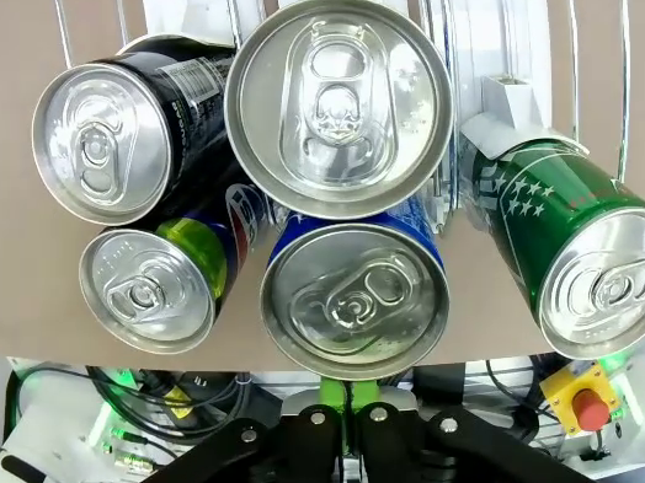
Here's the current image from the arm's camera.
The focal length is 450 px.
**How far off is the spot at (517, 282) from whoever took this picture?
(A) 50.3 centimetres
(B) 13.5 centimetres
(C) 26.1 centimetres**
(B)

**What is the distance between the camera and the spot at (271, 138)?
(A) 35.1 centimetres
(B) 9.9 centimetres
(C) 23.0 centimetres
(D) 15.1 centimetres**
(B)

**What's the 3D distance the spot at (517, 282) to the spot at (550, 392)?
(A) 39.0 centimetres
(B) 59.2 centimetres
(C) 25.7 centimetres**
(A)

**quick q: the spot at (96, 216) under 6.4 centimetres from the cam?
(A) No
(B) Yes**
(A)

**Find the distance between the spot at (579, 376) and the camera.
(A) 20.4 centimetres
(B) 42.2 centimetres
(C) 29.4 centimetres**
(B)

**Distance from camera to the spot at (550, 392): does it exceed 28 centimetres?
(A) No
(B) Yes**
(B)

